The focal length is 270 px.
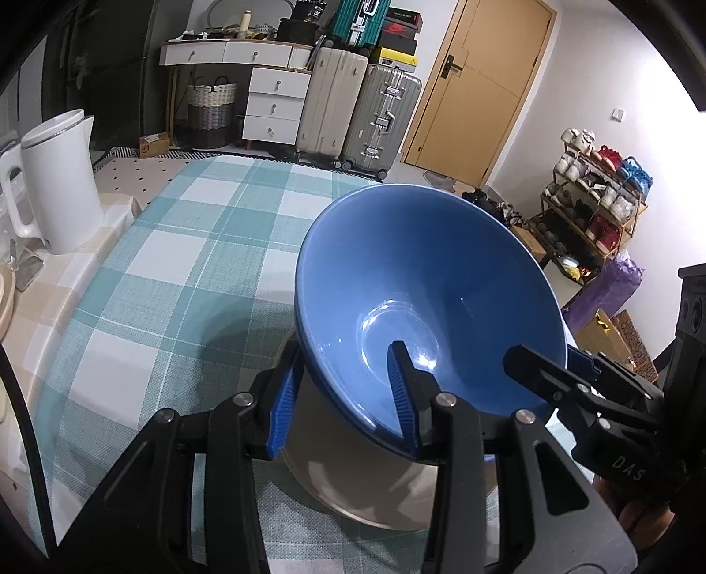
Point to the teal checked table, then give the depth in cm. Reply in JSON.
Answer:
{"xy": [185, 247], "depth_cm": 31.9}

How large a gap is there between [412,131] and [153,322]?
9.870 feet

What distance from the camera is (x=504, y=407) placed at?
139mm

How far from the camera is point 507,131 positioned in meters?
2.53

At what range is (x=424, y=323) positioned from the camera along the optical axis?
0.21 m

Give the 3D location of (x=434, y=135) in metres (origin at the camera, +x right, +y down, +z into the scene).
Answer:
(0.996, -1.582, 2.618)

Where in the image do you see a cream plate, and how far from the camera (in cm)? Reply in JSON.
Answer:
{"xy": [353, 481], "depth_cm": 16.0}

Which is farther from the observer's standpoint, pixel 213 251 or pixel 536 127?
pixel 536 127

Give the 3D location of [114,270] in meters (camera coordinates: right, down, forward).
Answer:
(-0.299, -0.008, 0.253)

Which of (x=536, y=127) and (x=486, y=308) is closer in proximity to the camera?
(x=486, y=308)

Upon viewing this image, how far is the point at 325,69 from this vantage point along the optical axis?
1563mm

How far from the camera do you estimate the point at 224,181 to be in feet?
1.52

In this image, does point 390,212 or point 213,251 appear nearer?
point 390,212

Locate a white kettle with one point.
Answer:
[58, 177]

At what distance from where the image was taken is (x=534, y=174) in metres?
2.34

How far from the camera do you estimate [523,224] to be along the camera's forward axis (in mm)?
2144

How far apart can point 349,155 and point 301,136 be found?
43.7 centimetres

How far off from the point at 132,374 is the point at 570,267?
2012 mm

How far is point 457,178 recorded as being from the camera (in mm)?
3013

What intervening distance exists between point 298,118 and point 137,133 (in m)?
1.38
